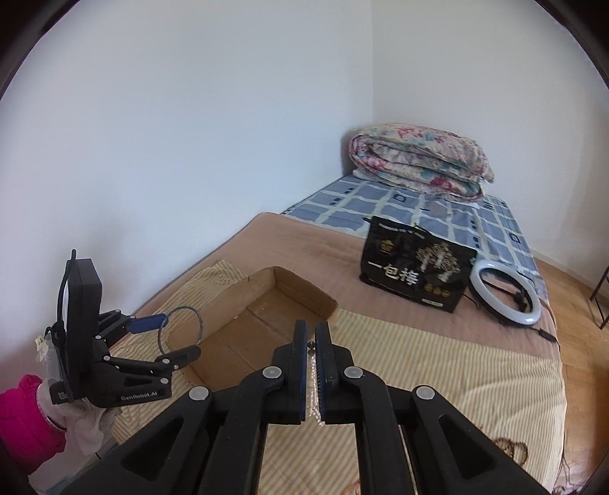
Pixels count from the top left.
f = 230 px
> Report the point-to-point distance between the spot at pixel 361,289 and the spot at pixel 178,384. [inches]
Approximately 16.2 inches.
> closer one? the spot at pixel 395,102 / the spot at pixel 353,280
The spot at pixel 353,280.
> is the spot at pixel 361,289 behind the spot at pixel 295,232 depth-wise
No.
